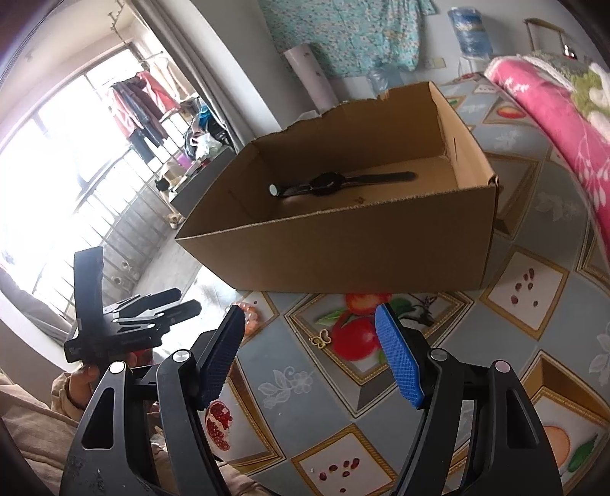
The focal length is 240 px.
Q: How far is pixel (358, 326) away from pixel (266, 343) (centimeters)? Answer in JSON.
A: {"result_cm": 9.9}
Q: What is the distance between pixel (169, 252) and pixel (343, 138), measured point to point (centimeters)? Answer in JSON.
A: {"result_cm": 209.5}
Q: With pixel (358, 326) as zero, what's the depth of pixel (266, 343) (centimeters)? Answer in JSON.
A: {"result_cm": 3.4}
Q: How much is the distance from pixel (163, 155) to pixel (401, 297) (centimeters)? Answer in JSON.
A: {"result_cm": 275.2}
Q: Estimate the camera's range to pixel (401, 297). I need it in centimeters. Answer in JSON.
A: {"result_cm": 19.2}
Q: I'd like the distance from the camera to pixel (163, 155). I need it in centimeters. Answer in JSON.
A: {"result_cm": 206.2}
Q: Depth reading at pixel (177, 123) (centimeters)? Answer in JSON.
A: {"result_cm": 211.7}
